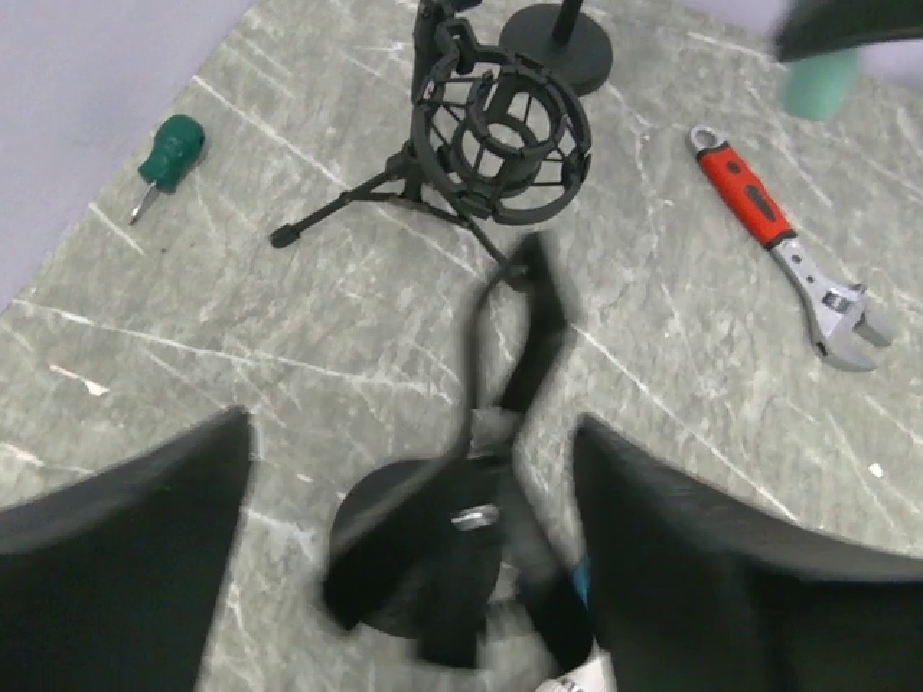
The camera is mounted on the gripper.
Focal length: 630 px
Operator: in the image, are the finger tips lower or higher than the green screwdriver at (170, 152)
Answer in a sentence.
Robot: The finger tips are lower in the image.
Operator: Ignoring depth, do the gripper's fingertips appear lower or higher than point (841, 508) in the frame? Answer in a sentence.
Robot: The gripper's fingertips are higher in the frame.
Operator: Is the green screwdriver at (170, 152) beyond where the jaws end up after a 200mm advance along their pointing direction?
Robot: Yes.
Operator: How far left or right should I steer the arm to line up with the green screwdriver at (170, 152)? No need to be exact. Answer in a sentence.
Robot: It's 201mm left.
